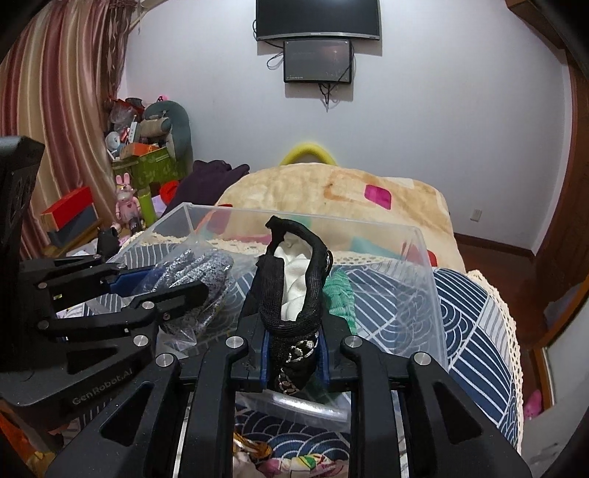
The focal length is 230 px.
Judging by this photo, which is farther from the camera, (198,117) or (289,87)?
(198,117)

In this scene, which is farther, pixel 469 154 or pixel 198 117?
pixel 198 117

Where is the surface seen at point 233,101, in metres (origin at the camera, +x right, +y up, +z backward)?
(-0.373, 0.962, -1.289)

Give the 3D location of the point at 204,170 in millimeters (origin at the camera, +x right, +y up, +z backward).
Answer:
(-312, 272, -773)

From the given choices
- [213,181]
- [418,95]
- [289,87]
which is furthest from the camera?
[289,87]

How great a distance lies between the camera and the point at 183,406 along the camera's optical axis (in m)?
0.06

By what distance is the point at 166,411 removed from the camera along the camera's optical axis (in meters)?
0.05

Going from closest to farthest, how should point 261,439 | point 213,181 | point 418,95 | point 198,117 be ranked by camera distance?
point 261,439 → point 213,181 → point 418,95 → point 198,117

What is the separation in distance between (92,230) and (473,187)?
2262 millimetres

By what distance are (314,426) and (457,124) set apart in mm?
1588

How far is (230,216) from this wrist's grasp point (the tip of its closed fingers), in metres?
0.14

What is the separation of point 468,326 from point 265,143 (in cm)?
151.6

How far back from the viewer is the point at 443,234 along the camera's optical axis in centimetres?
53.7

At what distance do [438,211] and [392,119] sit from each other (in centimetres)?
84.5

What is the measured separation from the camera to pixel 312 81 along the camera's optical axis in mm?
1057

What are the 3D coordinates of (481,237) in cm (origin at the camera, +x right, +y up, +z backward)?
(151.4, 5.2, -131.4)

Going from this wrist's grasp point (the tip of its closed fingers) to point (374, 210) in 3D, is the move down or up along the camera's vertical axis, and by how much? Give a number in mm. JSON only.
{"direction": "up", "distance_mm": 124}

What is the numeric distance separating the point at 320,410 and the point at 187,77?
6.200ft

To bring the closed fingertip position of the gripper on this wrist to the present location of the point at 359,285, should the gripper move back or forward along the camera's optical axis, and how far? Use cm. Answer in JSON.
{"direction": "forward", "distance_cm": 9.9}

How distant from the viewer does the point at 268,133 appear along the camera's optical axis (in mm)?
1374

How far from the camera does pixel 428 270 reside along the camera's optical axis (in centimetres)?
13.6

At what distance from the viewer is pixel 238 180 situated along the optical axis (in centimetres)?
71.5

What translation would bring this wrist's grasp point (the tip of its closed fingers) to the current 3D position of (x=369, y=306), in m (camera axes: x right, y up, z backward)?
(0.076, -0.023, -0.074)

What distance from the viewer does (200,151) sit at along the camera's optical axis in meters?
1.57

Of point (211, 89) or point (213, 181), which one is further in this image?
point (211, 89)

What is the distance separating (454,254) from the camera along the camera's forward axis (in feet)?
1.57

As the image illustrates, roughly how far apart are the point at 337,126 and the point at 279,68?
53.1cm
